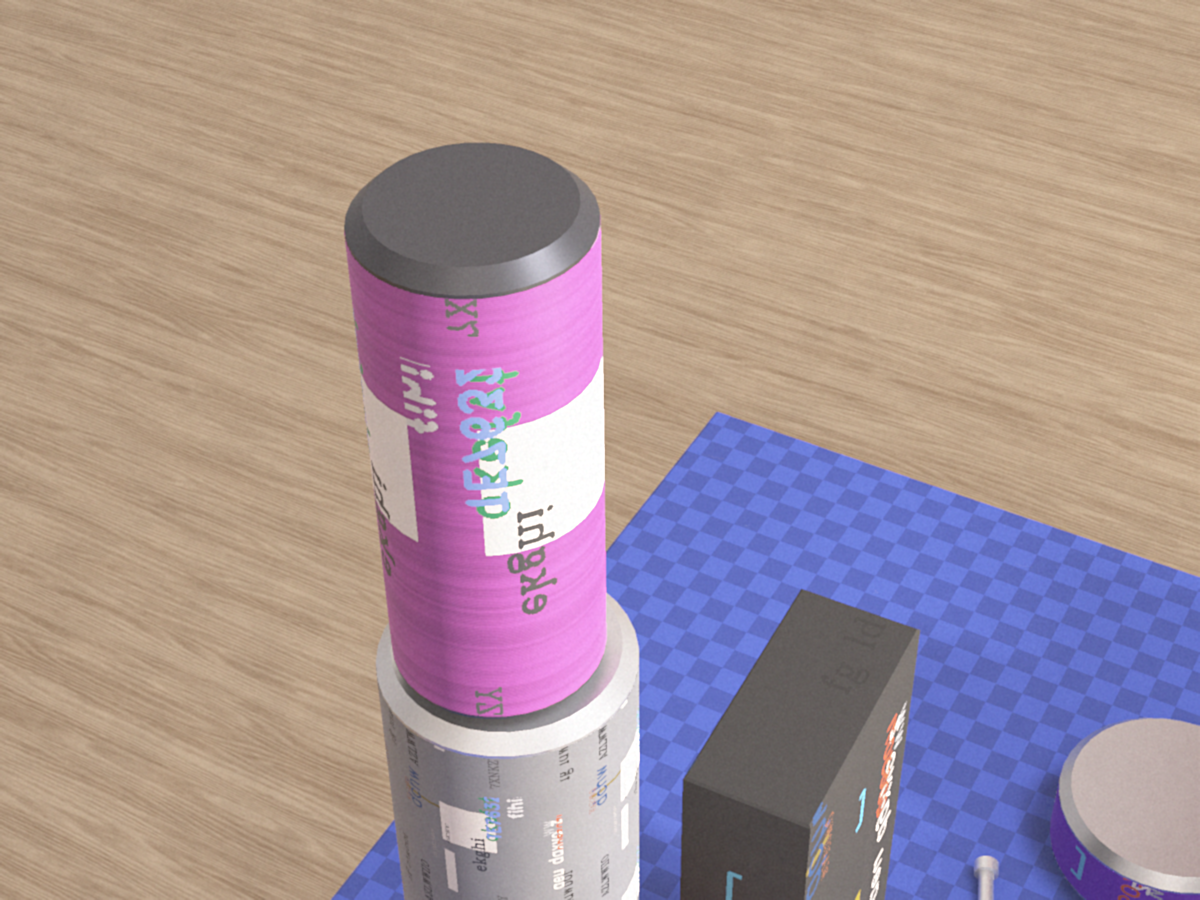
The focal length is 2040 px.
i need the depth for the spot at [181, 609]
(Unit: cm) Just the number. 204
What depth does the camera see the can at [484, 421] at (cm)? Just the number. 42
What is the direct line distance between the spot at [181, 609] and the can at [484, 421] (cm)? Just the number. 167
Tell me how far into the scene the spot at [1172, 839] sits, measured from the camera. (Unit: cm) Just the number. 77
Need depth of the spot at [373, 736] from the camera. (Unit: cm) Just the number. 191
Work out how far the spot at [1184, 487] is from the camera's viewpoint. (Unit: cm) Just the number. 216
